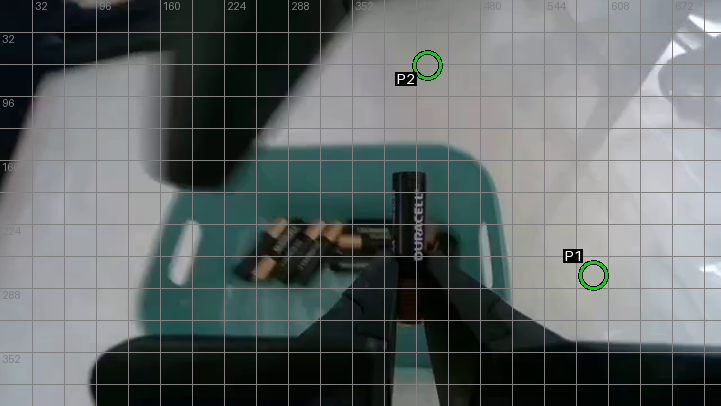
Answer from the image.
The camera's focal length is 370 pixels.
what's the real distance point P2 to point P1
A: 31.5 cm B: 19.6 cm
B: 19.6 cm

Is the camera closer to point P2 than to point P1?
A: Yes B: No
B: No

